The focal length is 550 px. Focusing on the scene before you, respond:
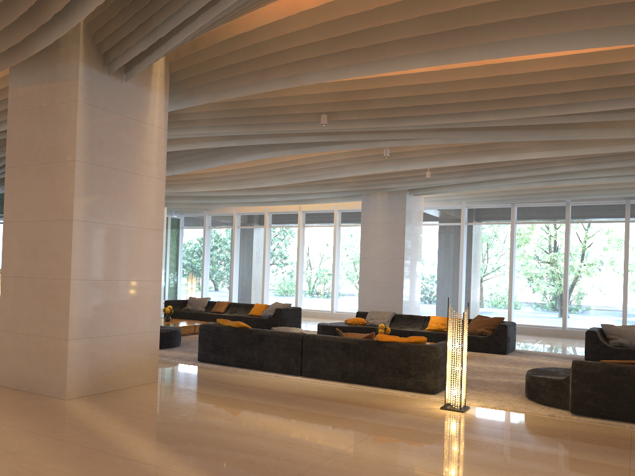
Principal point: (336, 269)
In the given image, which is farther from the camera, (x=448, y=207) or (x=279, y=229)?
(x=279, y=229)

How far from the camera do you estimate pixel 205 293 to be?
20289 millimetres

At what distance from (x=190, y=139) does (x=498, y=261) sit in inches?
367

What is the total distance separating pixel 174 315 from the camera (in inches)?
564

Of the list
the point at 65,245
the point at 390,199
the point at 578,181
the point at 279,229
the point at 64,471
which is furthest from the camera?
the point at 279,229

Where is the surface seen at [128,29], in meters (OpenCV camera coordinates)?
(-2.02, -2.33, 5.33)

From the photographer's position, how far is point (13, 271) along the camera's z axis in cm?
621

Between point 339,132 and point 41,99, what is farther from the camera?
point 339,132

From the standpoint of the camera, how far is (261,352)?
25.2ft

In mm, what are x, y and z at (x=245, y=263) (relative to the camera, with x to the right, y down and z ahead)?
(-3247, -214, 19559)

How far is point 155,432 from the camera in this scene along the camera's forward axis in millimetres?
4693

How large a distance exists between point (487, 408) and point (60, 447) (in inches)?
164

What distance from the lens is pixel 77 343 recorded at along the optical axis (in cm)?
581

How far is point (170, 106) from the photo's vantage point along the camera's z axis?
7.32 metres

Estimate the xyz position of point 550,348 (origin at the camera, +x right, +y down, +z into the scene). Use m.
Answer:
(4.58, 1.68, 11.78)

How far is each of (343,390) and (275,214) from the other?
12.9 metres

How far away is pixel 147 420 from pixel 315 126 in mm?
4749

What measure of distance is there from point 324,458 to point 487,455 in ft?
4.29

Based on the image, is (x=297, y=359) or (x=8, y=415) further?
(x=297, y=359)

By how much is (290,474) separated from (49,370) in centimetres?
342

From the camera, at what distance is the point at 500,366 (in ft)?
29.1

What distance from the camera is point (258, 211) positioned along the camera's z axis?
19.1 meters

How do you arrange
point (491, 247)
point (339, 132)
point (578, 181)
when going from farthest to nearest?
point (491, 247)
point (578, 181)
point (339, 132)
